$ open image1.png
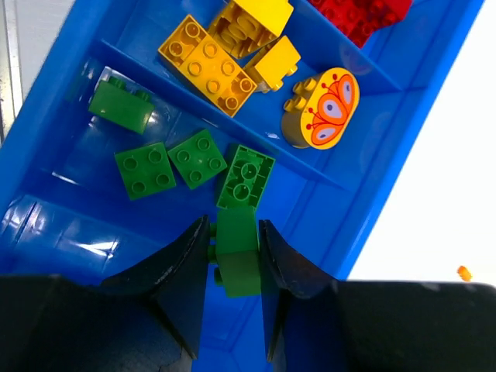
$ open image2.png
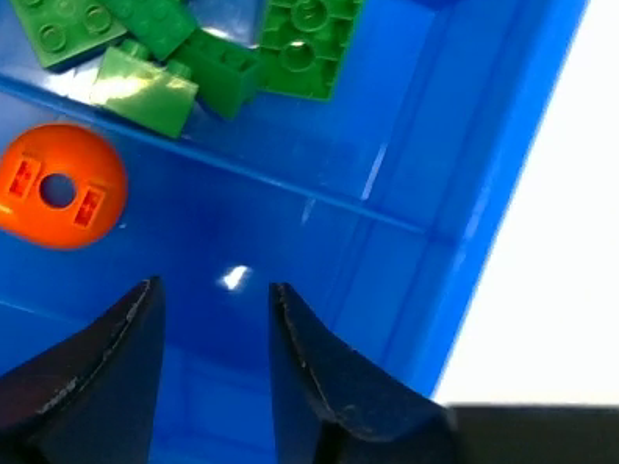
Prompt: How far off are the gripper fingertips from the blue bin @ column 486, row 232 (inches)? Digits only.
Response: 3.1

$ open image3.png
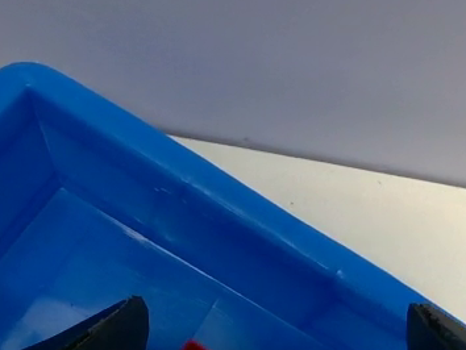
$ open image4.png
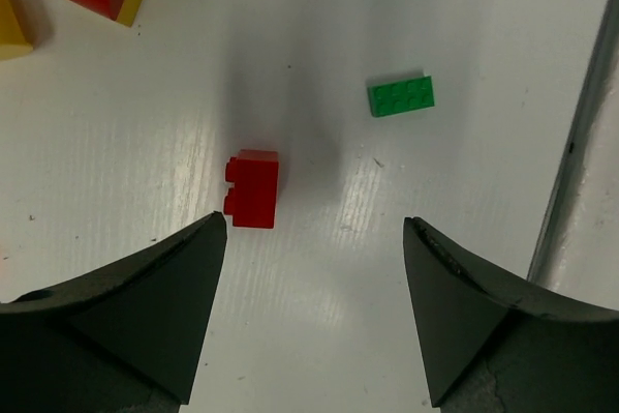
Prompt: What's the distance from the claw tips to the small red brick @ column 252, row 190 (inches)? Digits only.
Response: 1.8

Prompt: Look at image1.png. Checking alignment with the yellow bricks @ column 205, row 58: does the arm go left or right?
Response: left

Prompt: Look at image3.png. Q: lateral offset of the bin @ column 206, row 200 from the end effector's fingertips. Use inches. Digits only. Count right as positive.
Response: -1.0

